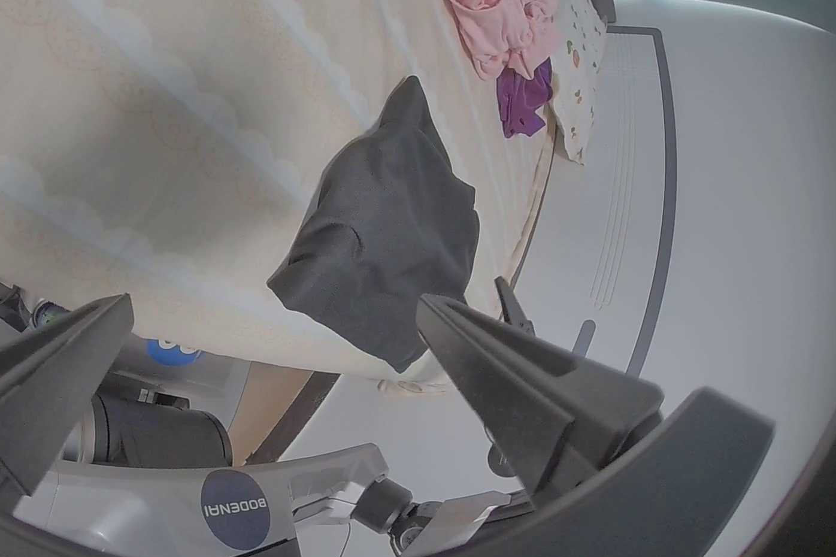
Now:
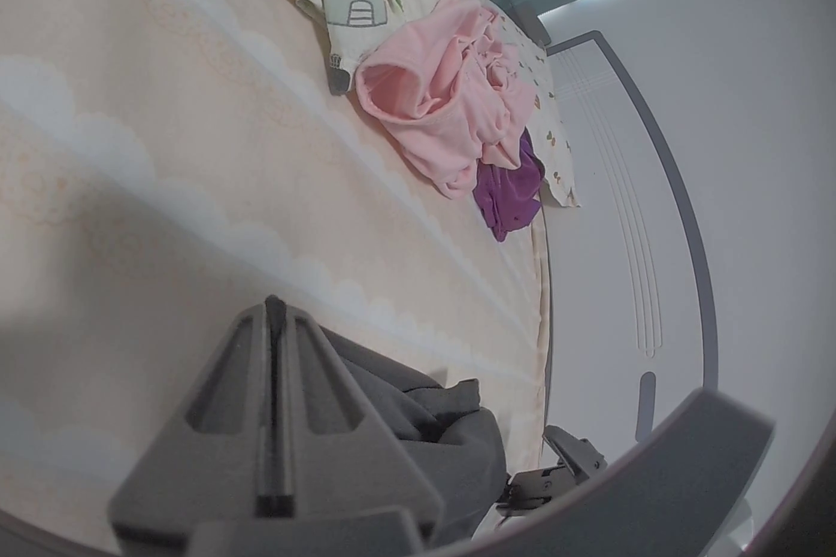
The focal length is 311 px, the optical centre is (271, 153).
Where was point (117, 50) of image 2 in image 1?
out of view
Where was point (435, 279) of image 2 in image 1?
[459, 111]
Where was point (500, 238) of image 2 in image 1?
[507, 134]
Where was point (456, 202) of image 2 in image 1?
[484, 83]
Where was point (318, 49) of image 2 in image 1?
out of view
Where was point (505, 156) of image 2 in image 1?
[523, 64]
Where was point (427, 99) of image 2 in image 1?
[482, 3]
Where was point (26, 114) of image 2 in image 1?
out of view
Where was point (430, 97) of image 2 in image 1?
[483, 3]
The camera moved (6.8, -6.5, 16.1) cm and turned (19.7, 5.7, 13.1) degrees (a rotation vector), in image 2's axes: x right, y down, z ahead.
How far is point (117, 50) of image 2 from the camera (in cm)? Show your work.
Match in image 1: out of view, so can't triangulate
Depth ≈ 8.9 cm
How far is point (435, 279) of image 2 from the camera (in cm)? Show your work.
Match in image 1: (459, 111)
Lens distortion: too large to triangulate
Depth ≈ 19.2 cm
